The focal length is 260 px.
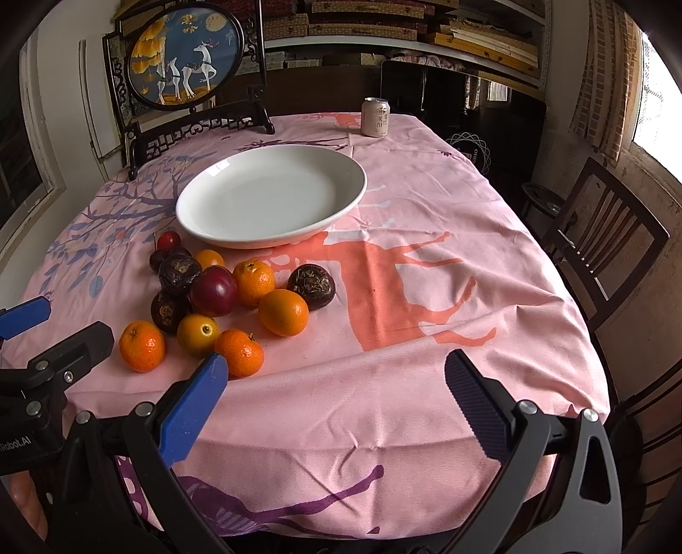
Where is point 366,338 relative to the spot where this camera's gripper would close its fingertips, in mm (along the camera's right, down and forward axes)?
(23, 11, 77)

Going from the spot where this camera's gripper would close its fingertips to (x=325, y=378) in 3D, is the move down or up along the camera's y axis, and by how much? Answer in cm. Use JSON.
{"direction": "down", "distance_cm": 3.1}

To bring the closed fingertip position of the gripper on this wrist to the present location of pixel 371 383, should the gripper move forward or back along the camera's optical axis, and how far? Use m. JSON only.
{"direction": "forward", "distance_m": 0.044}

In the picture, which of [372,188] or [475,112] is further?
[475,112]

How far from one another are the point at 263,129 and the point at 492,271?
2.062 feet

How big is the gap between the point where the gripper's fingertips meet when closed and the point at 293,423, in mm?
69

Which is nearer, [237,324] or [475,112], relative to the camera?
[237,324]

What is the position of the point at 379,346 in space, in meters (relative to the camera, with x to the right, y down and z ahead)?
(0.033, 0.054, 0.201)

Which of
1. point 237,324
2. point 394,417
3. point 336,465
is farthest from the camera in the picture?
point 237,324

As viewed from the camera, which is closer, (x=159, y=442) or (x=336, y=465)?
(x=159, y=442)

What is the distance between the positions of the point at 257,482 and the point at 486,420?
0.448 feet

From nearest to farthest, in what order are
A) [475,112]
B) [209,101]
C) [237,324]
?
[237,324]
[209,101]
[475,112]

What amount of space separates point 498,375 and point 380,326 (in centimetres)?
11.0

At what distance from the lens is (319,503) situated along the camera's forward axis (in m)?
0.113

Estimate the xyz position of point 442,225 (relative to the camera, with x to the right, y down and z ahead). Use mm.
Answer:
(129, -65, 299)

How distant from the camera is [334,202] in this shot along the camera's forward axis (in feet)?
1.062

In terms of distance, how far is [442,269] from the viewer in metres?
0.251

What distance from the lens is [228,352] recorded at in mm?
165

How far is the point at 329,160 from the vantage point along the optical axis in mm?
377

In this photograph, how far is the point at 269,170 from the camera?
1.276ft

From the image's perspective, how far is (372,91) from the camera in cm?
101.3

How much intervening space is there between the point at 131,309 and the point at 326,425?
231 mm

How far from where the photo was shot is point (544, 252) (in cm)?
26.0

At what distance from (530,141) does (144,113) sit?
219.8 centimetres

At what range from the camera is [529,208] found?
1028mm

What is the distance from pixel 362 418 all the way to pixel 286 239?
0.559 ft

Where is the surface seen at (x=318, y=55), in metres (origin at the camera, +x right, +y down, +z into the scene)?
(-0.100, -1.204, 1.032)
